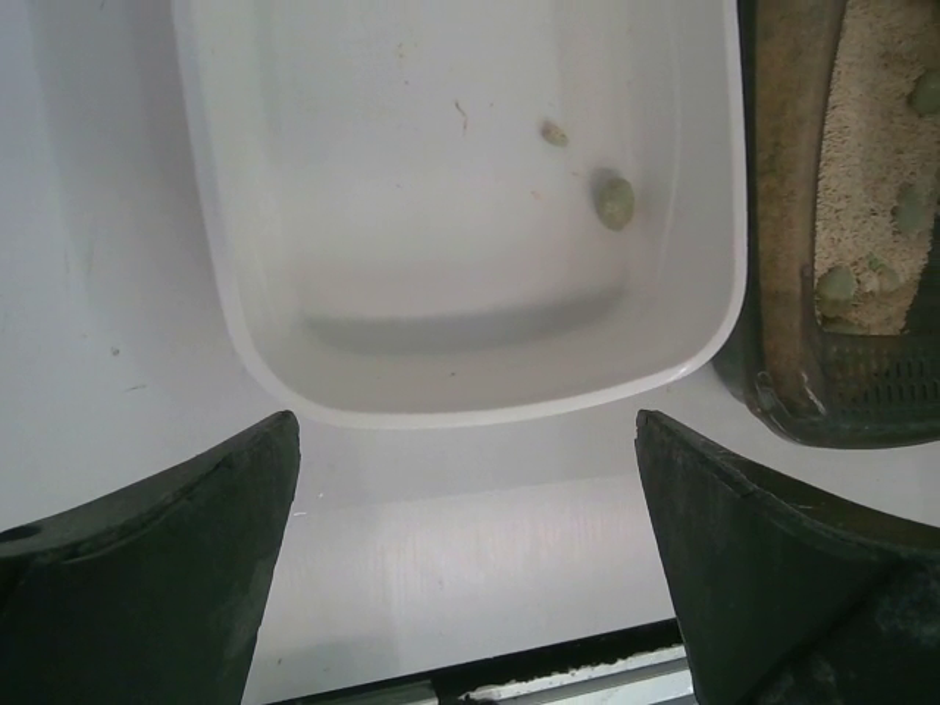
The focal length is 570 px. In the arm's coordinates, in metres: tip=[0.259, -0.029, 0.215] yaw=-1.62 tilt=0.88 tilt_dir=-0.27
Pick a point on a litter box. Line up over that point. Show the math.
Litter box: pixel (422, 270)
Where the gripper would land: (385, 378)
Offset right in the image ~ 0.024 m
Offset up in the image ~ 0.063 m
Image right, in the arm's axes = (cos(yaw), sin(yaw)) = (cos(-1.62), sin(-1.62)) = (-0.049, -0.999)
Image up, in the arm's axes = (-sin(yaw), cos(yaw)) = (0.999, -0.049)
Move = offset right * image right + offset up * image up = 0.024 * (-0.049, -0.999) + 0.063 * (0.999, -0.049) = (0.062, -0.027) m
Goal = tip + move = (0.259, -0.029) + (0.062, -0.027) = (0.321, -0.056) m
Distance to move = sqrt(0.062**2 + (-0.027)**2) = 0.068 m
Lined up before moving (within 0.02 m)? 0.068 >= 0.02, so no
